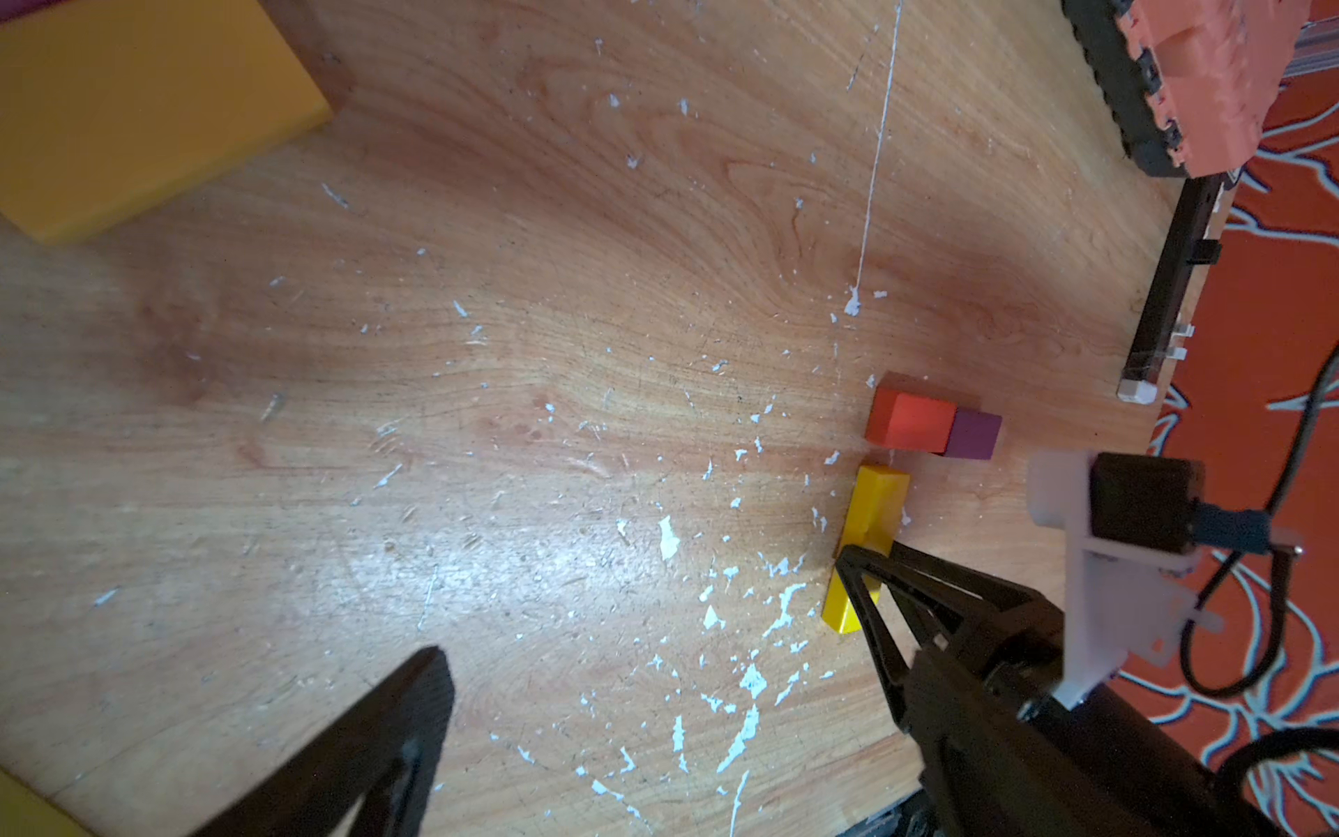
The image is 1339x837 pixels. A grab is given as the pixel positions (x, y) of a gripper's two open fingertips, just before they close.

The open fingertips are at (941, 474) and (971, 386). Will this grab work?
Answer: Yes

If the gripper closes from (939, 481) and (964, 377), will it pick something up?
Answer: Yes

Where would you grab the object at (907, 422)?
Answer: [[920, 467], [944, 382]]

